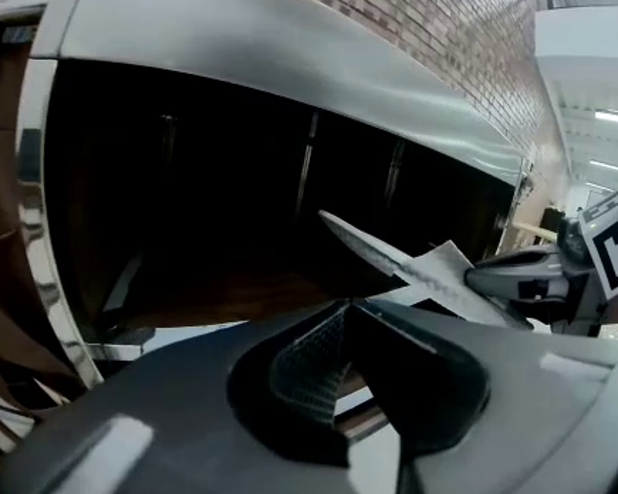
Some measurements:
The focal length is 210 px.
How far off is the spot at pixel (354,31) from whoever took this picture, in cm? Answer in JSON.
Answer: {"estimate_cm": 10.8}
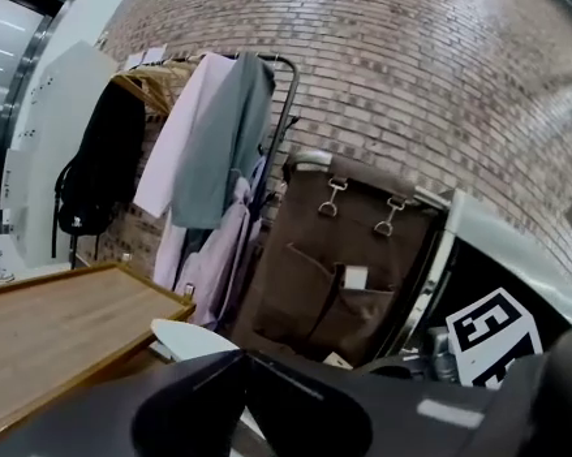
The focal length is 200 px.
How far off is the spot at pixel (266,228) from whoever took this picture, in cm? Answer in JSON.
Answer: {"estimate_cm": 89.6}
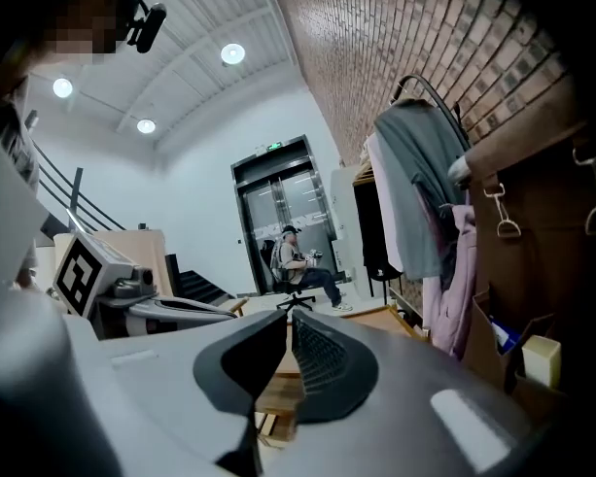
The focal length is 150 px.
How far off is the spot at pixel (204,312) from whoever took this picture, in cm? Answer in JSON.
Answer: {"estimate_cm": 13.0}
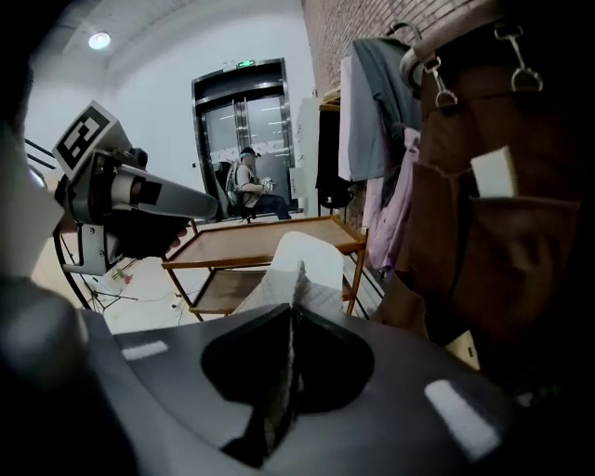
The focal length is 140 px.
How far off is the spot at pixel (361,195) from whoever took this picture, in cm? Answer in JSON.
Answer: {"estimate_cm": 126.0}
